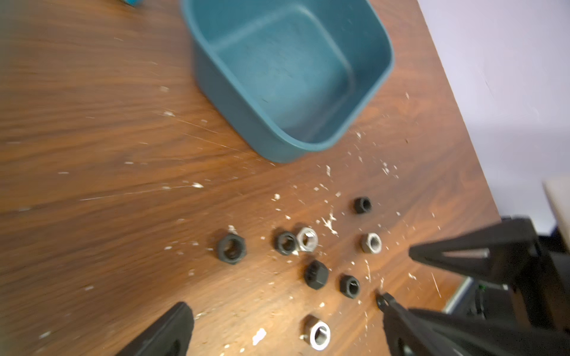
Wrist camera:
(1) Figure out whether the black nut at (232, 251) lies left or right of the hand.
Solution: Left
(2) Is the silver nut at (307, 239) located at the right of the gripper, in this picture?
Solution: Yes
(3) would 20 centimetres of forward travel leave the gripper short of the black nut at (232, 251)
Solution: No
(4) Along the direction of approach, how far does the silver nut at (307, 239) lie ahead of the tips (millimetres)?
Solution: 115 millimetres
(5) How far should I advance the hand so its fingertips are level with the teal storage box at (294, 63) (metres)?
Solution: 0.248 metres
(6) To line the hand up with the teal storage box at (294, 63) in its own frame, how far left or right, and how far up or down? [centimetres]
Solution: Right: 1.2 centimetres, then up: 11.2 centimetres
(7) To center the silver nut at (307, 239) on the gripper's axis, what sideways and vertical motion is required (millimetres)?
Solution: Right: 25 millimetres, then down: 55 millimetres
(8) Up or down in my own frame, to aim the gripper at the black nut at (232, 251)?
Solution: Down
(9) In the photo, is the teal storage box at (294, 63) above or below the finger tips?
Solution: Above
